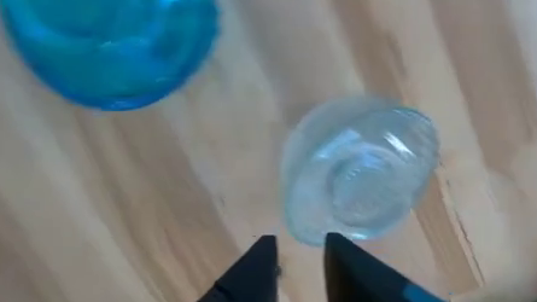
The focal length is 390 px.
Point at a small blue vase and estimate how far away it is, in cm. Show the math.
Location: (112, 25)
Edge pixels: (11, 38), (214, 38)
Apparent size = 214 - 11 = 203 px
True size: about 6.0 cm
Distance from the camera = focal length * true size / apparent size = 390 * 6.0 / 203 = 11.5 cm
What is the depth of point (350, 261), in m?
0.085
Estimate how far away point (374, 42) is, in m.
0.199
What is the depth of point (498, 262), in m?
0.235
